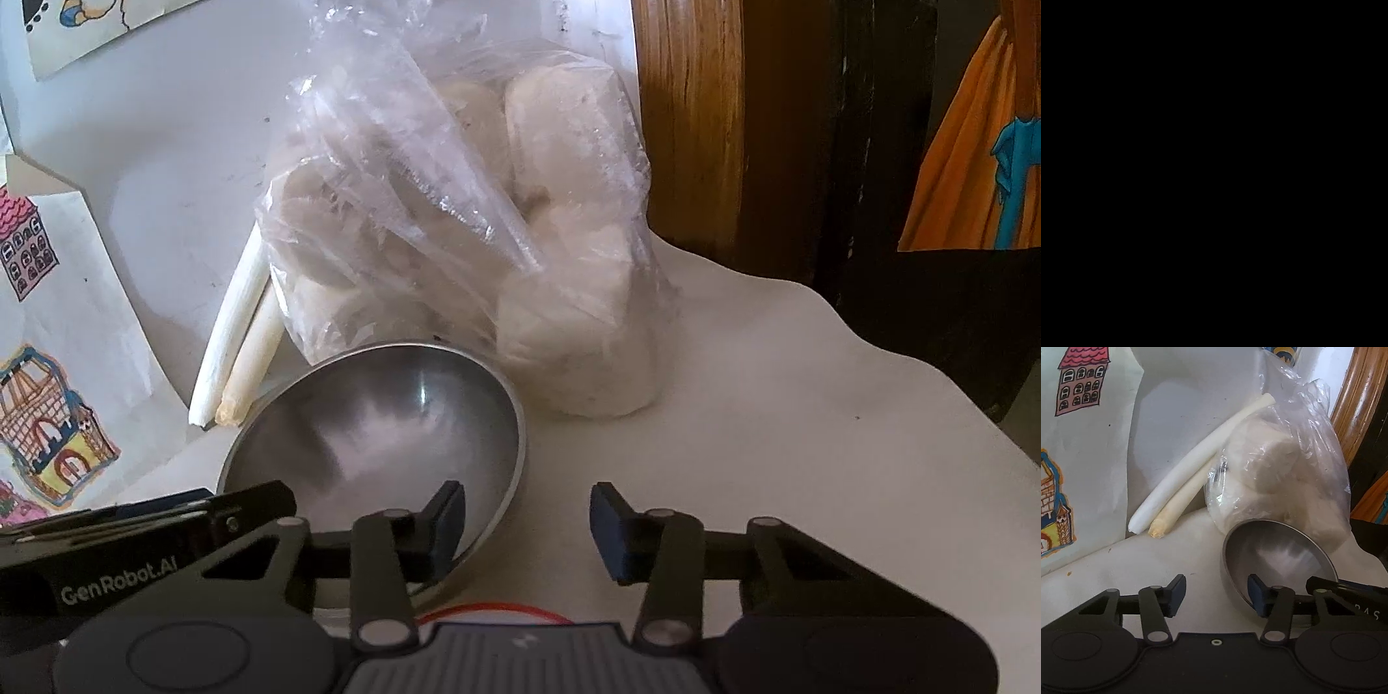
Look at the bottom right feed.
<question>farther from camera: the spot at [1361, 420] or the spot at [1264, 480]?</question>
<answer>the spot at [1361, 420]</answer>
<question>What's the camera's distance to the steel bowl @ [1278, 556]?</question>
<answer>209 millimetres</answer>
<question>the depth at the spot at [1314, 490]?</question>
<answer>198 millimetres</answer>
<question>Which is more close to camera, the spot at [1187, 532] or the spot at [1324, 449]?</question>
<answer>the spot at [1324, 449]</answer>
<question>what is distance between the spot at [1187, 532] and the steel bowl @ [1278, 556]</question>
<answer>110 millimetres</answer>
